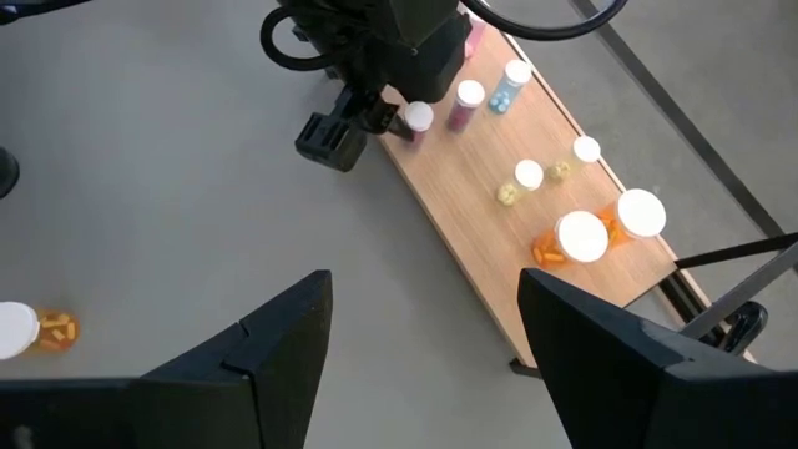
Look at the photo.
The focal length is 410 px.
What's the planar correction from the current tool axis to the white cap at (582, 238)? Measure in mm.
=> Aligning the claw with the white cap at (582, 238) in the gripper's frame takes 149 mm right and 78 mm down.
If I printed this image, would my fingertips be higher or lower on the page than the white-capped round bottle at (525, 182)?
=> The fingertips are lower in the image.
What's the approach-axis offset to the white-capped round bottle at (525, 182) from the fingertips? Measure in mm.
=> The white-capped round bottle at (525, 182) is 256 mm ahead.
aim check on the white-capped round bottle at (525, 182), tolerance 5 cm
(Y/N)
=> N
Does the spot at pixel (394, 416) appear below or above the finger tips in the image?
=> The spot at pixel (394, 416) appears below the finger tips in the image.
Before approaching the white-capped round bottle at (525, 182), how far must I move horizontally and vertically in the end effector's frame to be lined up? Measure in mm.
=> The in-plane displacement from the gripper axis to the white-capped round bottle at (525, 182) amounts to 104 mm right and 37 mm down.
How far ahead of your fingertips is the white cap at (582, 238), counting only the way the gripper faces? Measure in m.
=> That'd be 0.224 m.
